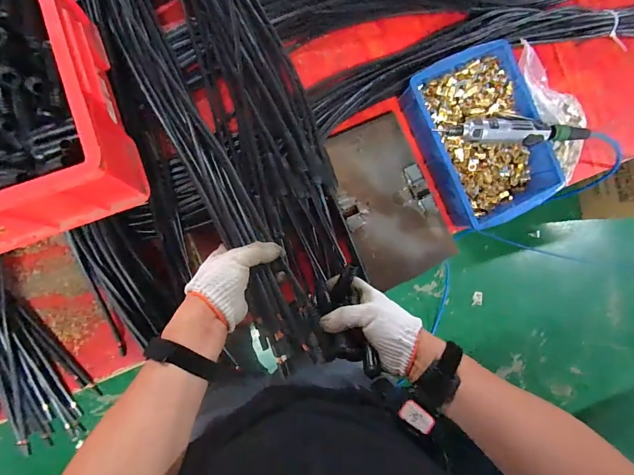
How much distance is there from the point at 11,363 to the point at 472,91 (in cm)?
86.3

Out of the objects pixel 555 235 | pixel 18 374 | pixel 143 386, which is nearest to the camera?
pixel 143 386

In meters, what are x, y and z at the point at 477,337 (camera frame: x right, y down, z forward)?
(0.727, 0.452, 1.644)

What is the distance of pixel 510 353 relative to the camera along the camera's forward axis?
65.12 inches

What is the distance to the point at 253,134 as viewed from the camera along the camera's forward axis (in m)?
0.60

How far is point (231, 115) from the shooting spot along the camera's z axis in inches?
24.45

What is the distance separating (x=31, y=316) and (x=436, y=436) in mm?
617

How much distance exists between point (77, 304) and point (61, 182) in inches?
11.87

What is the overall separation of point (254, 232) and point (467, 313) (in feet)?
4.52

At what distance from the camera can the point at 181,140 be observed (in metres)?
0.55

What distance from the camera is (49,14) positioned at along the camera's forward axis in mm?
397

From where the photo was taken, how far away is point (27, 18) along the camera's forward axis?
0.43 metres

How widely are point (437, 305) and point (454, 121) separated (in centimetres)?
107.6

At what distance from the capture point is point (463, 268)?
1607mm

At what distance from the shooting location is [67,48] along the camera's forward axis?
0.40 m

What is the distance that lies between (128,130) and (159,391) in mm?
398

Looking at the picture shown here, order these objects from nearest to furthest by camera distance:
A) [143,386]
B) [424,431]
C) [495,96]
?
[143,386] < [424,431] < [495,96]

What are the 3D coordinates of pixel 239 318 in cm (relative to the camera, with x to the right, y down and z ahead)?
(-9.8, 10.1, 45.5)

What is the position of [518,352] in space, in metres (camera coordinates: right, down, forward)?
(0.920, 0.526, 1.657)

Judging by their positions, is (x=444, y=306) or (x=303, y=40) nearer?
(x=303, y=40)

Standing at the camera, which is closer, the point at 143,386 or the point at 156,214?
the point at 143,386

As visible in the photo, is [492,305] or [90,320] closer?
[90,320]

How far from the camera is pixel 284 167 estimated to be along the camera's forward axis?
1.948 feet
